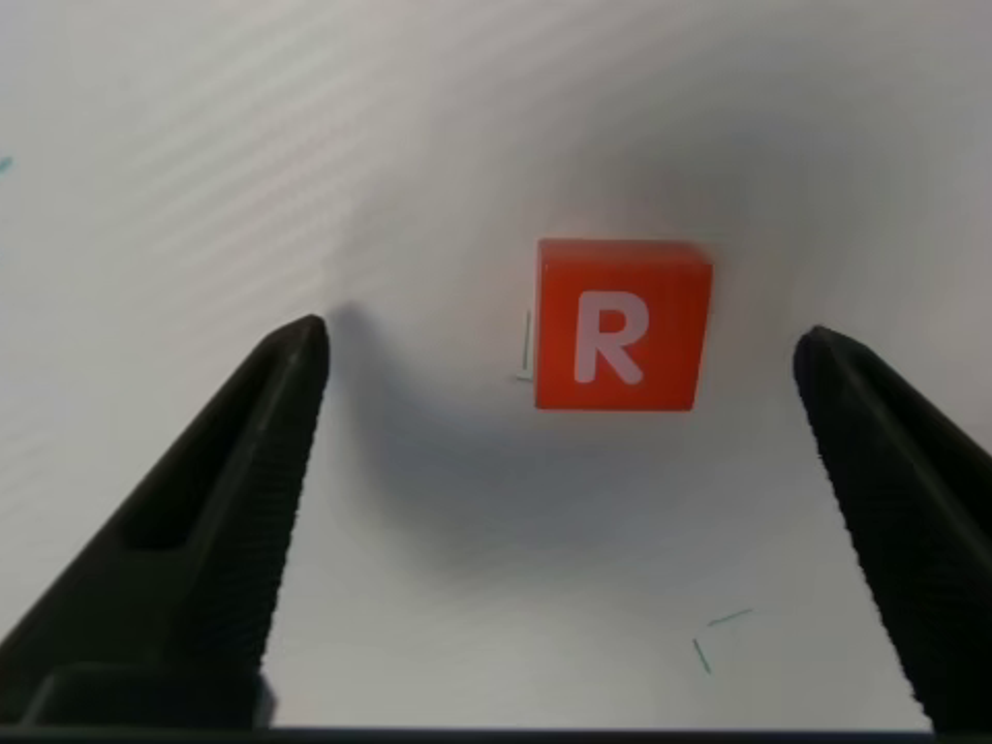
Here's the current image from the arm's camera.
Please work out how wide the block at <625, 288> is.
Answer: 2.9 centimeters.
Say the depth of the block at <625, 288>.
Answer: 11.2 centimeters.
